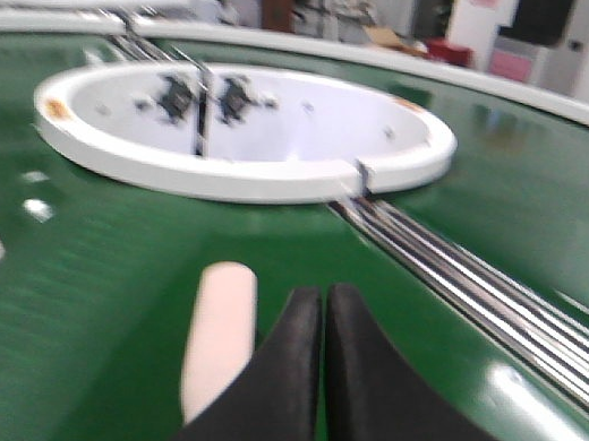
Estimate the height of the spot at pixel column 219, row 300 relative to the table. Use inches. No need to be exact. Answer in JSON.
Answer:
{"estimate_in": 2}
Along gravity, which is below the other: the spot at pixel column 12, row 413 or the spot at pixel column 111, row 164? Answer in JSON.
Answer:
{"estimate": "spot at pixel column 12, row 413"}
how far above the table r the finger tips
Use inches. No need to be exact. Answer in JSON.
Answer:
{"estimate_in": 8}
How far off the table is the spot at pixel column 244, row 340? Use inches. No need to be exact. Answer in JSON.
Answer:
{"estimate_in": 2}
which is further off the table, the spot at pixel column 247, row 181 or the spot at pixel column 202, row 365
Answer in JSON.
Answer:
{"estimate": "spot at pixel column 202, row 365"}
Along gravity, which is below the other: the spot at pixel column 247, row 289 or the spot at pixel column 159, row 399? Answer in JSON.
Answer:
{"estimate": "spot at pixel column 159, row 399"}
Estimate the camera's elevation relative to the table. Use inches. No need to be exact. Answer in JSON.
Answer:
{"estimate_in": 11}
